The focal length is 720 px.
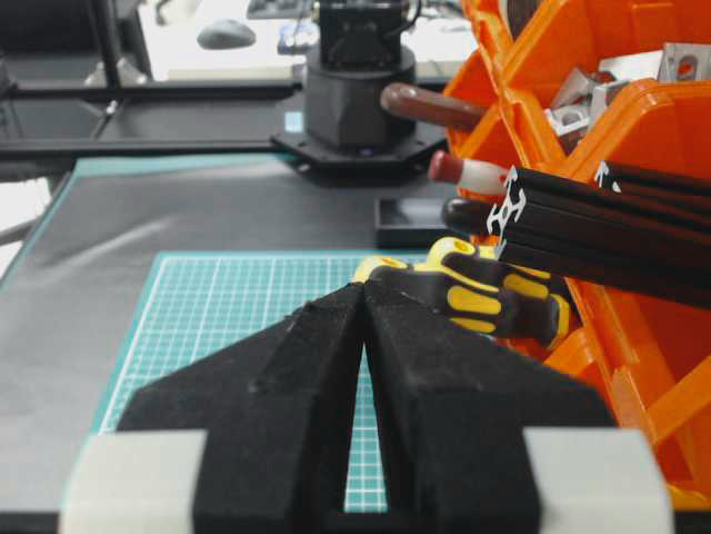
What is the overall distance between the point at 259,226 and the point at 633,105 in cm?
48.7

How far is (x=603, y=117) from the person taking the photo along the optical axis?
0.747ft

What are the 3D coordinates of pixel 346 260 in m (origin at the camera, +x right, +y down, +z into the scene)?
(-0.004, -0.014, 0.627)

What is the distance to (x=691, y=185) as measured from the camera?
0.694 feet

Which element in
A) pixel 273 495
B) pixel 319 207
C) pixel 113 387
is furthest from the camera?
pixel 319 207

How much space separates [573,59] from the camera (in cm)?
31.2

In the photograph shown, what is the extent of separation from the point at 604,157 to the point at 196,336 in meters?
0.40

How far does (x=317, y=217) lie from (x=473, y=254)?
360 mm

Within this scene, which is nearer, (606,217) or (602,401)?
(602,401)

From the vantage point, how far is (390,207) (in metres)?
0.67

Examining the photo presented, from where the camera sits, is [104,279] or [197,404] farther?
[104,279]

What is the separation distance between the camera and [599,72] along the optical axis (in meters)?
0.31

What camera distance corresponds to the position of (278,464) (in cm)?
7.7

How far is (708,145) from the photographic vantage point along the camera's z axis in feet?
0.70

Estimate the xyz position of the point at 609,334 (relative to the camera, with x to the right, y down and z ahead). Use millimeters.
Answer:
(72, 16, 201)

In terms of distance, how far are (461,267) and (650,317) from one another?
13.0cm

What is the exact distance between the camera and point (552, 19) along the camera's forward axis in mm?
302

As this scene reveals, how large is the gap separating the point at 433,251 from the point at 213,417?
10.44 inches

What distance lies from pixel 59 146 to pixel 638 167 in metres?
0.69

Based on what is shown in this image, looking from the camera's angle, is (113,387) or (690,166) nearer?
(690,166)

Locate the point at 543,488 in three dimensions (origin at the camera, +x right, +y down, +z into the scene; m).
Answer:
(0.018, 0.020, 0.067)

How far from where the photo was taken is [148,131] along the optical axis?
0.82 meters

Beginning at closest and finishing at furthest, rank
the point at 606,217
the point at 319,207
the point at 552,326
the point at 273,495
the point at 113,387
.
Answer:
1. the point at 273,495
2. the point at 606,217
3. the point at 552,326
4. the point at 113,387
5. the point at 319,207
